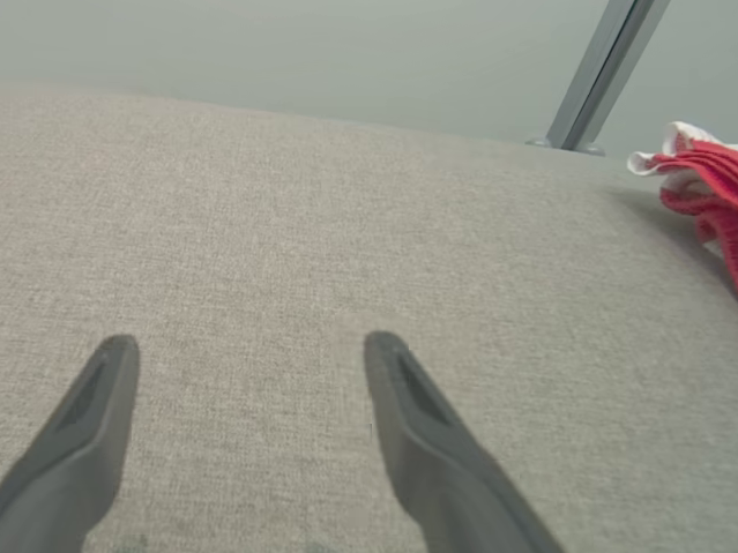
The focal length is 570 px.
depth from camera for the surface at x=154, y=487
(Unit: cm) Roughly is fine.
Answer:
From the viewpoint of this photo, the surface at x=154, y=487 is 14 cm away.
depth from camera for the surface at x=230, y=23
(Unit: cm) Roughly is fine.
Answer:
From the viewpoint of this photo, the surface at x=230, y=23 is 65 cm away.
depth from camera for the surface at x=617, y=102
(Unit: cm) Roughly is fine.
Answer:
From the viewpoint of this photo, the surface at x=617, y=102 is 78 cm away.
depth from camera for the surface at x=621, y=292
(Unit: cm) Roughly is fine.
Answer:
From the viewpoint of this photo, the surface at x=621, y=292 is 27 cm away.
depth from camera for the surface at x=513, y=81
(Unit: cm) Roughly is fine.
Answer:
From the viewpoint of this photo, the surface at x=513, y=81 is 74 cm away.
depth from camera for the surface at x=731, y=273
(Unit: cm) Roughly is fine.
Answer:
From the viewpoint of this photo, the surface at x=731, y=273 is 29 cm away.
